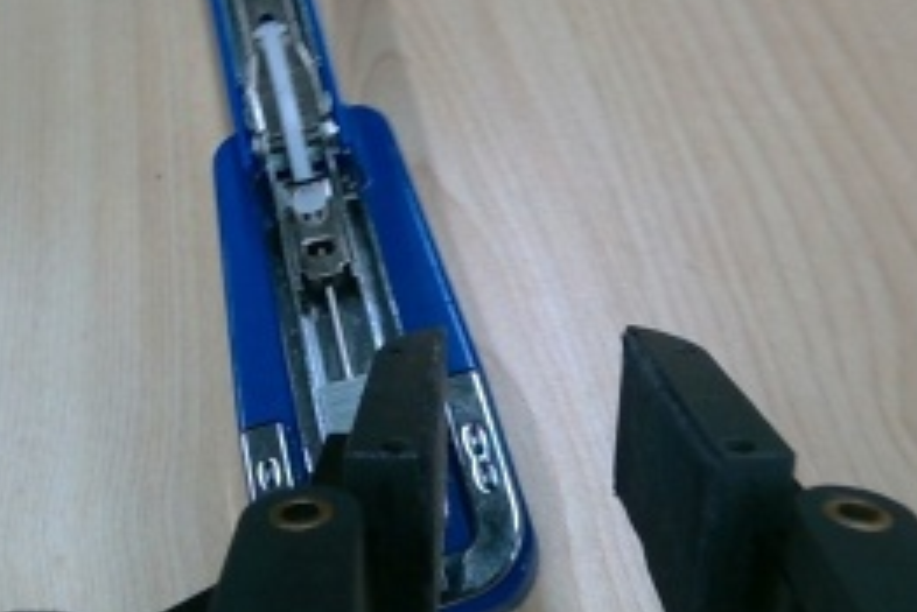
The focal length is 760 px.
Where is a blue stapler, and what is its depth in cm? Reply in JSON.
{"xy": [334, 278], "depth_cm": 16.1}
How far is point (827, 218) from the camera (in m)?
0.200
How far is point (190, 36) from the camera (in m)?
0.230
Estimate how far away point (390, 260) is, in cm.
18.1
